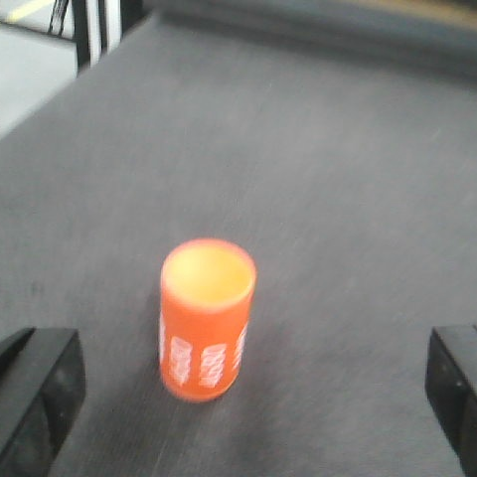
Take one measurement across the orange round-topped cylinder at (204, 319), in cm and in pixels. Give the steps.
Physical span ~ 4.5 cm
Endpoints: (161, 312), (246, 327)
Span in pixels = sqrt((246 - 161)**2 + (327 - 312)**2) = 86 px
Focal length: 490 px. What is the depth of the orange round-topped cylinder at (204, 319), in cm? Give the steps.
Distance from the camera = focal length * physical span / span in pixels = 490 * 4.5 / 86 = 25.6 cm
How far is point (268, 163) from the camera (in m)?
0.46
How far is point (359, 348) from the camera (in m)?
0.32
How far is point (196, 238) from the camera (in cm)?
37.2
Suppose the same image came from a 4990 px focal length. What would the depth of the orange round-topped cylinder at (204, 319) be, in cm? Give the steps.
Distance from the camera = focal length * physical span / span in pixels = 4990 * 4.5 / 86 = 261.1 cm
